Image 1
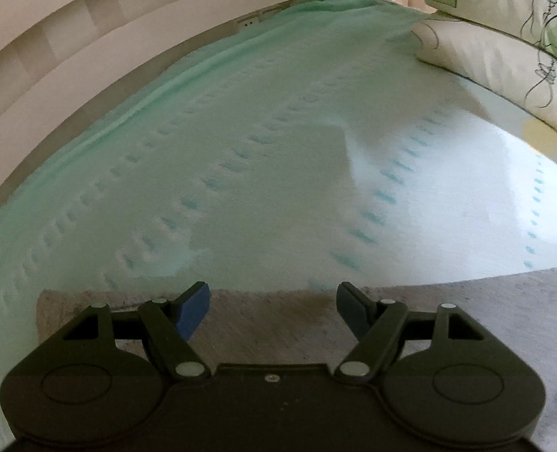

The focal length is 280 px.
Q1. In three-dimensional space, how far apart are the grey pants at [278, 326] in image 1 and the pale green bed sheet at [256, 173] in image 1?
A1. 5.5 inches

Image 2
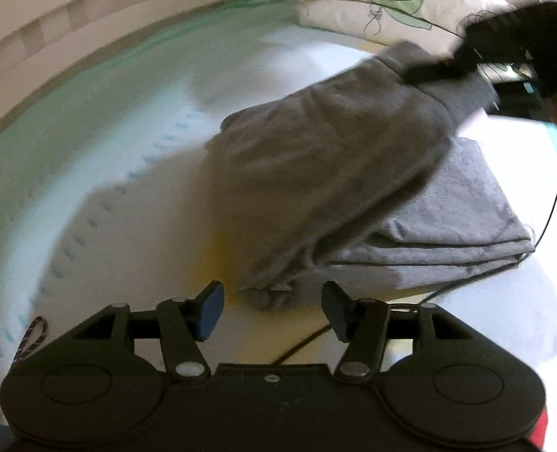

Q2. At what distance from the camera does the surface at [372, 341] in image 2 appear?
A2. 2.8 inches

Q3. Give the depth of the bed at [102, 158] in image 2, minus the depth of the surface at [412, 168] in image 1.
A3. 3.3 inches

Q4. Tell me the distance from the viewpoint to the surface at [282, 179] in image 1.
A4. 9.6 inches

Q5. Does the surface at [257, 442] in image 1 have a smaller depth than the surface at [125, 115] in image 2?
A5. yes

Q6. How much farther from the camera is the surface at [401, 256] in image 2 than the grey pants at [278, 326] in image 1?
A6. 2.3 inches

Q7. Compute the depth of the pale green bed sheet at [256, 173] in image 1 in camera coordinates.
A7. 9.9 inches

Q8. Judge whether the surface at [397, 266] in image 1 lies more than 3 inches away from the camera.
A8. yes

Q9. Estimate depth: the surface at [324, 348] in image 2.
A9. 7.8 inches

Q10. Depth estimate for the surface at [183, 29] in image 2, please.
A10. 25.6 inches

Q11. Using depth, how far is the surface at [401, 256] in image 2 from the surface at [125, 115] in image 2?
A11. 17.7 inches

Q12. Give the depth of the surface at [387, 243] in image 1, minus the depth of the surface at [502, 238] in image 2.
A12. -2.0 inches

